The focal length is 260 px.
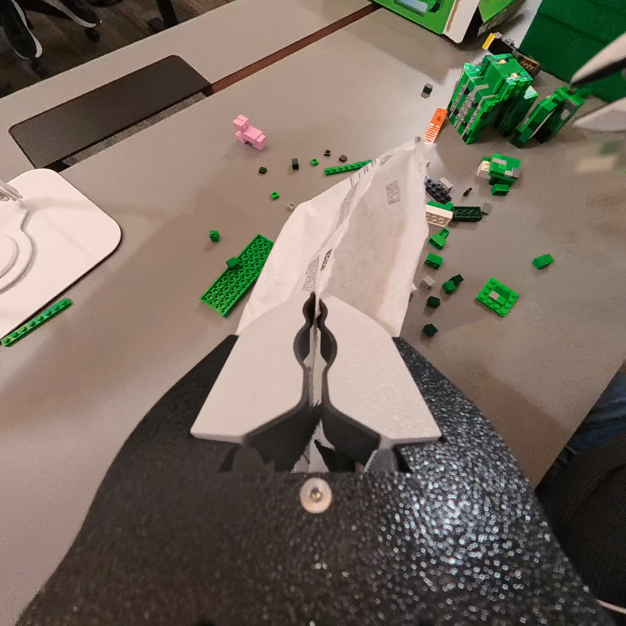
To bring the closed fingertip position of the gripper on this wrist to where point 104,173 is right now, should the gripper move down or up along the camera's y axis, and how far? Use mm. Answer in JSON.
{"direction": "up", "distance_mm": 162}

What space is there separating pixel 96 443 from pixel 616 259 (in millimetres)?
557

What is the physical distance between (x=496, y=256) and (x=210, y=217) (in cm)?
32.8

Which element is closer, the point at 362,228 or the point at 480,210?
the point at 362,228

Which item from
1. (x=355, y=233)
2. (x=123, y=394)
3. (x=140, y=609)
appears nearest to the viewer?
(x=140, y=609)

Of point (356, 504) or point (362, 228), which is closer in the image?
point (356, 504)

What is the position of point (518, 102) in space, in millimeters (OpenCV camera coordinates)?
(252, -257, 322)

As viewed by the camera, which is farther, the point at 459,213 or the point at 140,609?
the point at 459,213

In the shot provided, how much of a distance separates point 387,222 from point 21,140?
0.489 meters

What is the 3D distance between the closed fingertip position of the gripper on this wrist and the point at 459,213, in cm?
25.4

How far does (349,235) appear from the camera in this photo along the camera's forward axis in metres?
0.135

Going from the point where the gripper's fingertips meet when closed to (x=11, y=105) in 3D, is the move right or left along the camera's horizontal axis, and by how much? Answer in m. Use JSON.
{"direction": "left", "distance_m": 0.410}

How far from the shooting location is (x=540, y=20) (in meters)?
0.372

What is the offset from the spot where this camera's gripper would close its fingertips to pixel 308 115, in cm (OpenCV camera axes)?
(-0.6, -26.5, 22.1)

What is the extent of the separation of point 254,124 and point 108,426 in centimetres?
39.1

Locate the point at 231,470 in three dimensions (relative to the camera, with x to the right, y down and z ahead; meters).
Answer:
(-0.018, 0.035, 0.058)

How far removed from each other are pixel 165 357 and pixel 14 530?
160mm

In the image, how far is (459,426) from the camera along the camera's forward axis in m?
0.066

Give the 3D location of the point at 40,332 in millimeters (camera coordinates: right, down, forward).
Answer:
(-263, 19, 254)

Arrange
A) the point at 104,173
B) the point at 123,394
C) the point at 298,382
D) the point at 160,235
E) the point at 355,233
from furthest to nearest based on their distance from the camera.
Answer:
the point at 104,173, the point at 160,235, the point at 123,394, the point at 355,233, the point at 298,382

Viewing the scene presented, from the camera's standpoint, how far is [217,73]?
0.391 metres

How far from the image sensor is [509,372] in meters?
0.251

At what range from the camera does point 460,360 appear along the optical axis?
25.4 centimetres

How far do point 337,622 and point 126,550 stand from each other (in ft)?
0.114

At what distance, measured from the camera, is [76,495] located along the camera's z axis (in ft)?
0.689

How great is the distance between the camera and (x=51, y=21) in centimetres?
158.5

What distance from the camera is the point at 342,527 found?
0.150 feet
